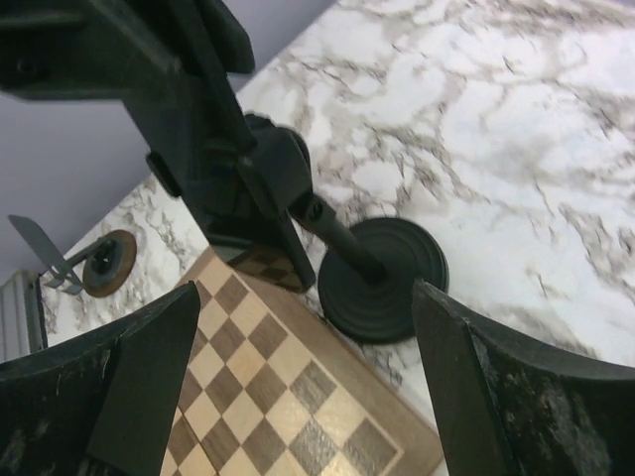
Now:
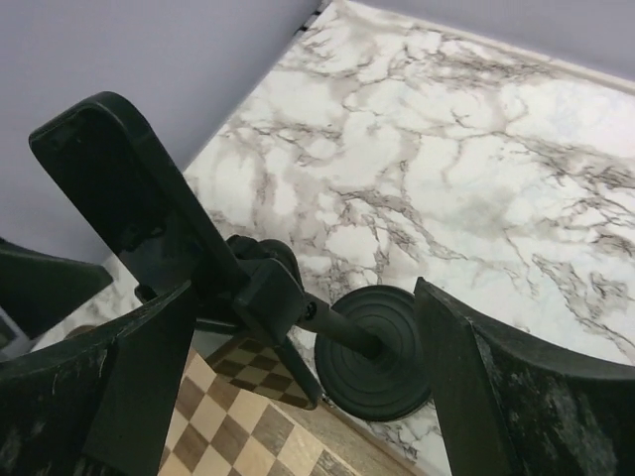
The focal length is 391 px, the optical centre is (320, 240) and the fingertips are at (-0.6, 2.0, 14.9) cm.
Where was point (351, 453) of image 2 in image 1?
[337, 367]
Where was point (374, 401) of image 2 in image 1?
[369, 324]
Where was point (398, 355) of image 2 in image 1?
[398, 285]
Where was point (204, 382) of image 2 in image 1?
[214, 286]
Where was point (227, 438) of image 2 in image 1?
[225, 339]
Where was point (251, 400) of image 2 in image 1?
[253, 307]
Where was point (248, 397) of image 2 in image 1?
[251, 304]
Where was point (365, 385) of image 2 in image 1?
[363, 308]
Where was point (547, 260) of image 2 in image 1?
[575, 211]
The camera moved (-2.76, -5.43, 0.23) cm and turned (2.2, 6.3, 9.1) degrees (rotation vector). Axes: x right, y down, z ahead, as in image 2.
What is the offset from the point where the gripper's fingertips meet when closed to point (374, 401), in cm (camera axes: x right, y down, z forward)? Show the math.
In image 1: (369, 324)
Lens distortion: small
Corrected for the turn = (369, 324) rotated by (-2.2, -6.3, -9.1) degrees = (340, 333)
Shift in y = 333 - 401 = -68 px
Pixels from centre = 333 - 240 = 93 px
Depth = (focal length × move down - pixels from centre × move ahead) / shift = (391 × (-5.43) - 93 × 0.23) / (-68) = (-2123.13 - 21.39) / (-68) = -2144.52 / (-68) = 31.5 cm
Right of the camera = (x - centre x) × depth / focal length = (374 - 320) × 31.5 / 391 = 4.4 cm
Down from the camera = (y - centre y) × depth / focal length = (401 - 240) × 31.5 / 391 = 13.0 cm
From the fingertips = (right, down, depth) - fingertips = (4.4, 13.0, 31.5) - (-0.6, 2.0, 14.9) = (5.0, 11.0, 16.6) cm
Would closing now pinch that exact spot? no
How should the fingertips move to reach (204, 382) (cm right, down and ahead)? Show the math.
In image 1: (214, 286)
Lens distortion: small
Corrected for the turn = (214, 286) rotated by (-2.2, -6.3, -9.1) degrees = (176, 324)
Shift in y = 324 - 382 = -58 px
Pixels from centre = 324 - 240 = 84 px
Depth = (focal length × move down - pixels from centre × move ahead) / shift = (391 × (-5.43) - 84 × 0.23) / (-58) = (-2123.13 - 19.32) / (-58) = -2142.45 / (-58) = 36.9 cm
Right of the camera = (x - centre x) × depth / focal length = (204 - 320) × 36.9 / 391 = -10.9 cm
Down from the camera = (y - centre y) × depth / focal length = (382 - 240) × 36.9 / 391 = 13.4 cm
From the fingertips = (right, down, depth) - fingertips = (-10.9, 13.4, 36.9) - (-0.6, 2.0, 14.9) = (-10.3, 11.4, 22.0) cm
Would closing now pinch that exact spot? no
